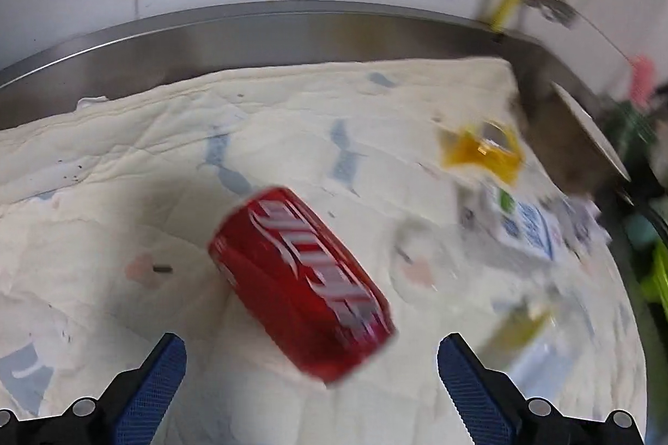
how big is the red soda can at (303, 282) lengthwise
4.0 inches
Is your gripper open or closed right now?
It is open.
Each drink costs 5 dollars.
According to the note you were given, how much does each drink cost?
5 dollars.
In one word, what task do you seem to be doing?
Grasping
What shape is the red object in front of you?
Roughly cylindrical.
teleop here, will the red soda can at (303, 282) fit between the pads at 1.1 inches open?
No
